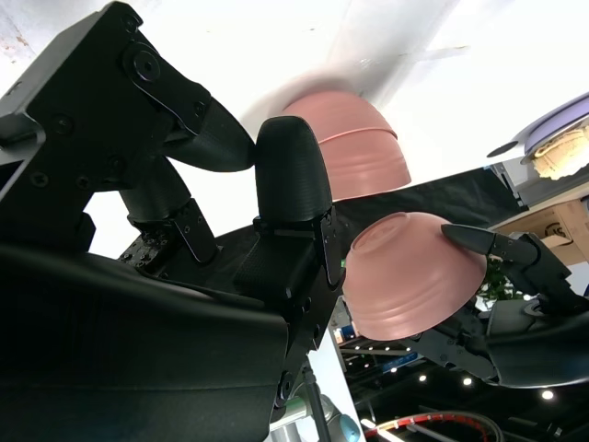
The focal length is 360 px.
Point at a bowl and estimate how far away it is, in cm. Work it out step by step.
Location: (409, 278)
Endpoints: (361, 233), (445, 318)
Span in pixels = √((445 - 361)² + (318 - 233)²) = 120 px
True span ≈ 9.7 cm
Distance from the camera = focal length · true span / span in pixels = 360 · 9.7 / 120 = 29.1 cm
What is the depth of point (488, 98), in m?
0.461
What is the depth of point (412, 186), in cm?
96.0
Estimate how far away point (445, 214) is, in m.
0.964
